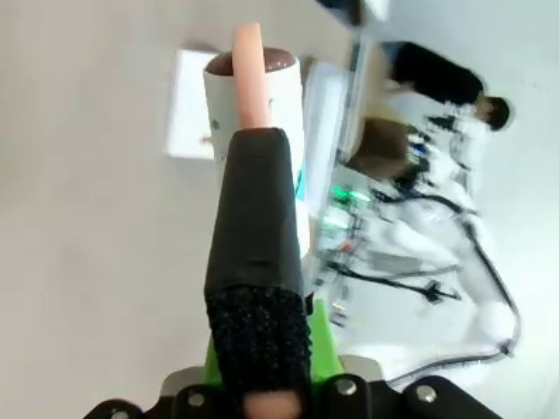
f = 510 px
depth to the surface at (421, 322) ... 357.8cm.
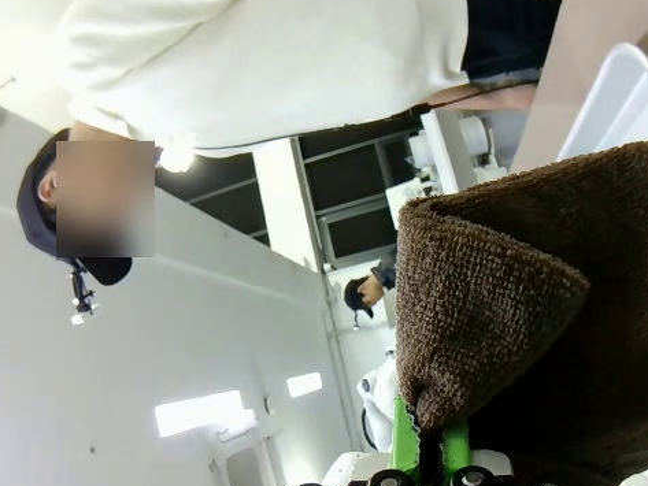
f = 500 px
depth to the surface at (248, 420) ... 333.5cm.
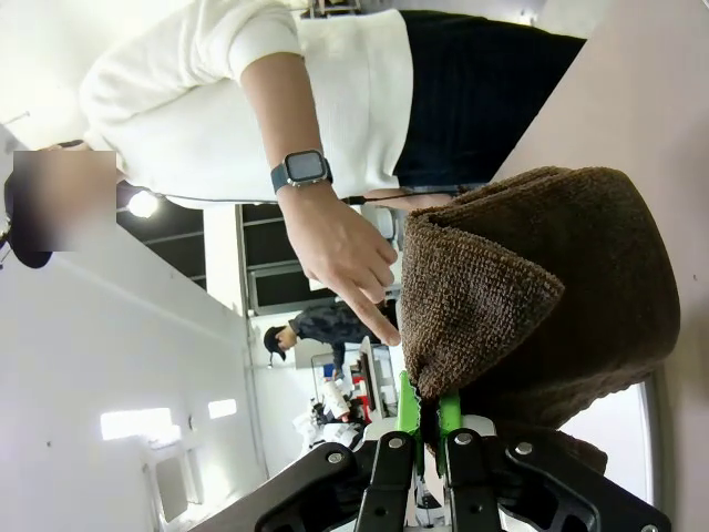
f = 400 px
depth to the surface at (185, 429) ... 321.9cm.
